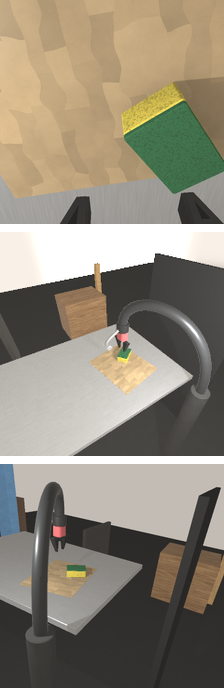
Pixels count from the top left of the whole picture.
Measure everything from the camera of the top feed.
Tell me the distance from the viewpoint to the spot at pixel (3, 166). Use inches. 10.6 inches
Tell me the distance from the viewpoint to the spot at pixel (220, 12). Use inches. 7.4 inches
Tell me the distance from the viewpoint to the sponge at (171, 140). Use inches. 8.0 inches
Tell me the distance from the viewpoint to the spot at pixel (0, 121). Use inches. 9.3 inches
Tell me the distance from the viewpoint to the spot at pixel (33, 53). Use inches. 7.9 inches
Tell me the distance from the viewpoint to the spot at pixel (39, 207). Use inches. 12.3 inches
